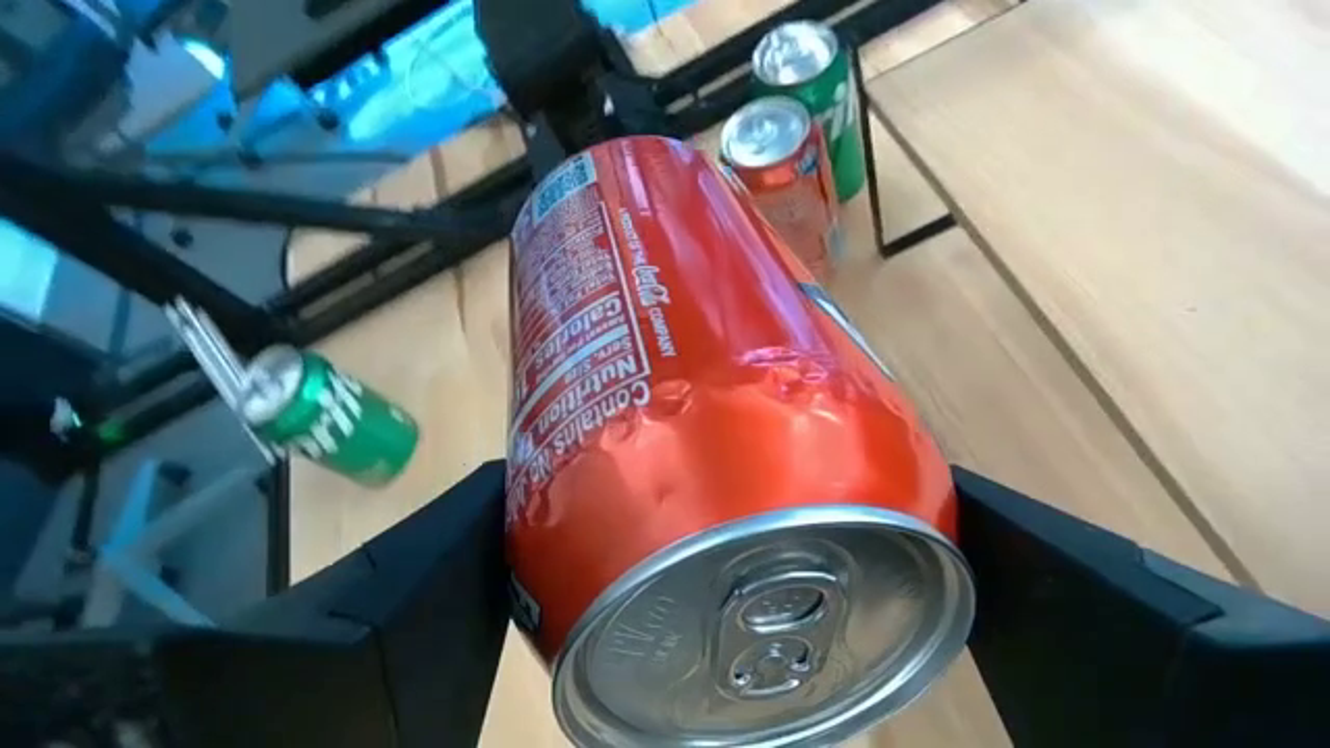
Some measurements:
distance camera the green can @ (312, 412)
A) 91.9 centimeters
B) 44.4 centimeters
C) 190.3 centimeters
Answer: B
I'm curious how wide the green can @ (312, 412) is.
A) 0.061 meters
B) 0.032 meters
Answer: A
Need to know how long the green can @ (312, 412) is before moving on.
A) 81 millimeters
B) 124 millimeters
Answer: B
